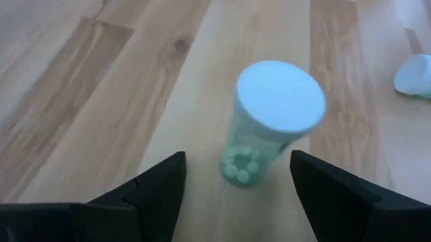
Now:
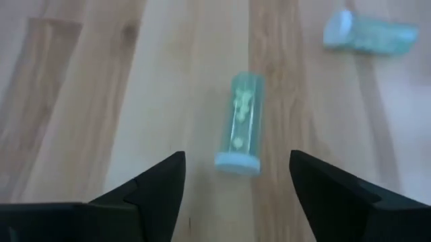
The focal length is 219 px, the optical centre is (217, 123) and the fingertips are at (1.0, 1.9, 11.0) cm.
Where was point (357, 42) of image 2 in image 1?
out of view
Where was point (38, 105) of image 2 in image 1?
[64, 103]
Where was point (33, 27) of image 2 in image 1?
[83, 26]
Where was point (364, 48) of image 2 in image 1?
out of view
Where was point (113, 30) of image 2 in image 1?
[164, 40]
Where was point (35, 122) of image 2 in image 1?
[56, 119]
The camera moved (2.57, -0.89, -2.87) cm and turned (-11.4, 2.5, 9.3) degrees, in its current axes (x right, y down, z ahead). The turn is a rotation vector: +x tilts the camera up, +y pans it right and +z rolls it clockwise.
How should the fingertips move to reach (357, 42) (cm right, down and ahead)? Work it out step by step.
Match in image 1: out of view, so can't triangulate
Depth: about 16.8 cm
Right of the camera: about 10.9 cm
Down from the camera: about -6.3 cm
Offset = (right, down, depth) - fingertips = (10.9, -6.3, 16.8) - (1.0, 1.9, 11.0) = (9.9, -8.2, 5.8) cm
Between the fingers? no
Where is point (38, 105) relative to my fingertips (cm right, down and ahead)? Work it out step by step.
Match in image 1: (64, 103)
Lens distortion: small
Without the rotation = (64, 103) rotated by (11.4, -2.5, -9.3) degrees = (40, 84)
Parallax in y = 84 - 105 = -21 px
Pixels from centre = 84 - 123 = -39 px
Depth = (focal length * move down - pixels from centre * move ahead) / parallax = (219 * (-0.89) - (-39) * (-2.87)) / (-21) = (-194.91 - 111.93) / (-21) = -306.84 / (-21) = 14.6 cm
Right of the camera: about -12.1 cm
Down from the camera: about -1.2 cm
Offset = (right, down, depth) - fingertips = (-12.1, -1.2, 14.6) - (1.0, 1.9, 11.0) = (-13.1, -3.1, 3.6) cm
Between the fingers? no
